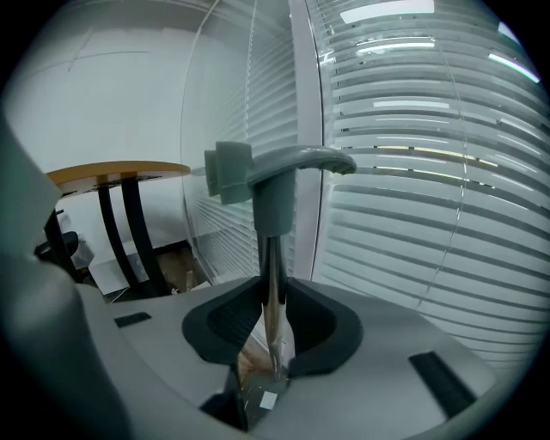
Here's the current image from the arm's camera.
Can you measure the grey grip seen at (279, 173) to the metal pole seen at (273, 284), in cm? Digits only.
7.6

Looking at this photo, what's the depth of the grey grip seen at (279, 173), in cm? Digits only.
6.4

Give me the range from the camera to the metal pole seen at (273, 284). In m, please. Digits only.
0.089

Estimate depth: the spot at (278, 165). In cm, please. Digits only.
6.3

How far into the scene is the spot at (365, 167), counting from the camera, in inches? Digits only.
4.2

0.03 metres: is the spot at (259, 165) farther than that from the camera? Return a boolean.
True

